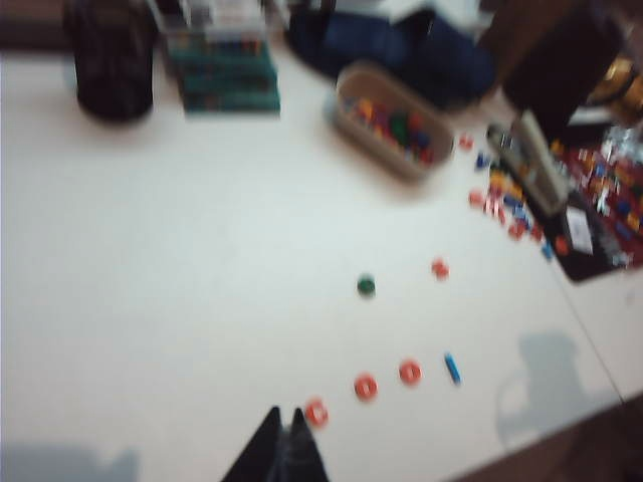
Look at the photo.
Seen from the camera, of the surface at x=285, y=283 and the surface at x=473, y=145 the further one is the surface at x=473, y=145.
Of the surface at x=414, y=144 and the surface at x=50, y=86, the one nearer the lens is the surface at x=50, y=86.
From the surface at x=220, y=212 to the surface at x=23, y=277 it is 205mm.
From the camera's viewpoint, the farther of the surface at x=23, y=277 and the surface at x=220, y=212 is the surface at x=220, y=212.
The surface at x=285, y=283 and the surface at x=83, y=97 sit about 318mm from each other.
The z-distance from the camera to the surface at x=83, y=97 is 531mm.
